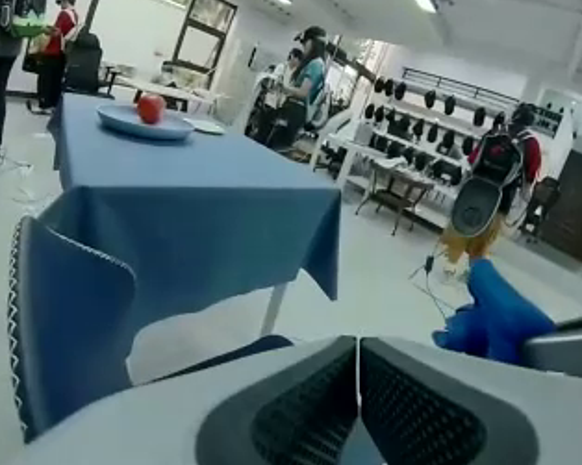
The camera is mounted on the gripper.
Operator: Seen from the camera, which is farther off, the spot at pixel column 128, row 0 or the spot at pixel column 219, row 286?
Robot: The spot at pixel column 128, row 0
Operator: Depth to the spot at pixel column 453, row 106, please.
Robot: 120.4 in
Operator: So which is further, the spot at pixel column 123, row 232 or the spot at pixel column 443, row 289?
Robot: The spot at pixel column 443, row 289
